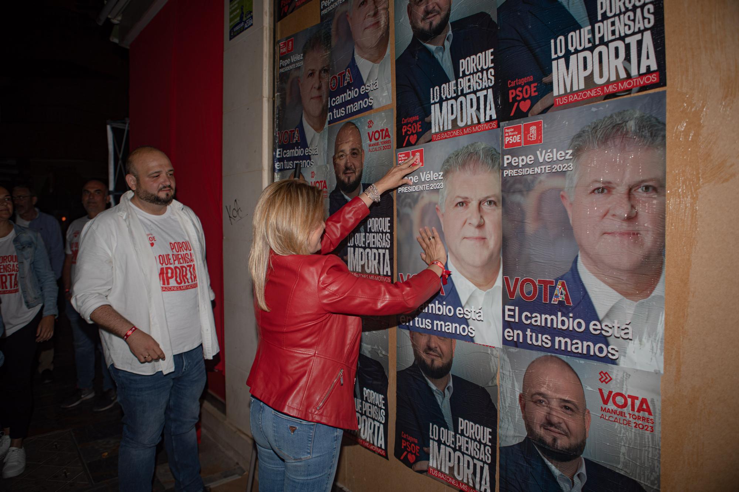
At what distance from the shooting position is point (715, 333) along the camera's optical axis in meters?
1.25

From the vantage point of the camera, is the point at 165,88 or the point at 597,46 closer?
the point at 597,46

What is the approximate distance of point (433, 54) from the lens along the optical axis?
195 cm

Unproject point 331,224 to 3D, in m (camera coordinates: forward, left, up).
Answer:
(2.06, 0.19, 0.11)

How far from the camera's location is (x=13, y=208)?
370 centimetres

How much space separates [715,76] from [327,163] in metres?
1.89

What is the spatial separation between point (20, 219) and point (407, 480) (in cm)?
492

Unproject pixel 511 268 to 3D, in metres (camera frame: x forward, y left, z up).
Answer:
(1.68, -0.59, -0.09)

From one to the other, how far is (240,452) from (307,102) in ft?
8.98

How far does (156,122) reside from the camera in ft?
15.9

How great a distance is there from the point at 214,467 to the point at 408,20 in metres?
3.42

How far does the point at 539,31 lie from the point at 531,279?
3.17ft

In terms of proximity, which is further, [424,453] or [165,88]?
[165,88]

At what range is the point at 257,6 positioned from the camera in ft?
9.89

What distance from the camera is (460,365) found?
189cm

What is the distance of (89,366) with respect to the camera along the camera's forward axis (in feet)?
14.5

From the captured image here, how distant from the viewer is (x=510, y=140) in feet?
5.43

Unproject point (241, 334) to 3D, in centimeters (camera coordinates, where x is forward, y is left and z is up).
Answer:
(329, 105, -73)

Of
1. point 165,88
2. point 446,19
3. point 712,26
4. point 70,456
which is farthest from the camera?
point 165,88

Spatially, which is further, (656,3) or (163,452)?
(163,452)

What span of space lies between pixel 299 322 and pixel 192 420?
61.9 inches

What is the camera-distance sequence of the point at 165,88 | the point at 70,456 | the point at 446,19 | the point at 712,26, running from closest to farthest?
the point at 712,26 → the point at 446,19 → the point at 70,456 → the point at 165,88

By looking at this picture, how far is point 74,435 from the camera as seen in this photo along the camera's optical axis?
3678mm
